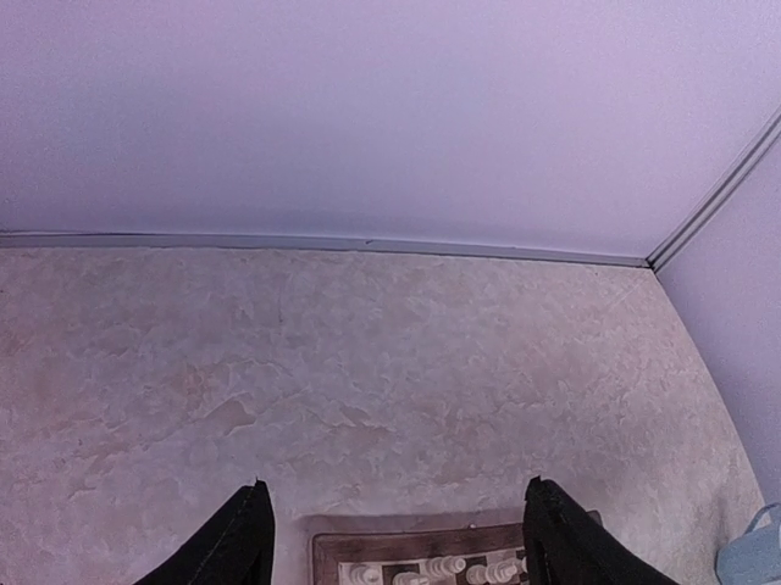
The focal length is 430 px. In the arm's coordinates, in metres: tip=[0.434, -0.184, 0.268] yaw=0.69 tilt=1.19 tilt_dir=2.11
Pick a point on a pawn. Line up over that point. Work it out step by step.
Pawn: pixel (441, 567)
Going straight down, the gripper lands at: (283, 567)
Offset right in the picture: about 0.121 m
Offset up in the picture: about 0.002 m
Picture right, in the arm's axes = (cos(yaw), sin(yaw)) = (cos(0.69), sin(0.69)) = (0.771, 0.637)
Picture up, in the arm's axes = (-sin(yaw), cos(yaw)) = (-0.637, 0.771)
Move = offset right * picture right + offset up * picture up = 0.121 * (0.771, 0.637) + 0.002 * (-0.637, 0.771) = (0.092, 0.079) m
New position = tip + move = (0.434, -0.184) + (0.092, 0.079) = (0.526, -0.105) m
Distance to move = sqrt(0.092^2 + 0.079^2) = 0.121 m
Already lined up (within 0.02 m)? 0.121 >= 0.02, so no
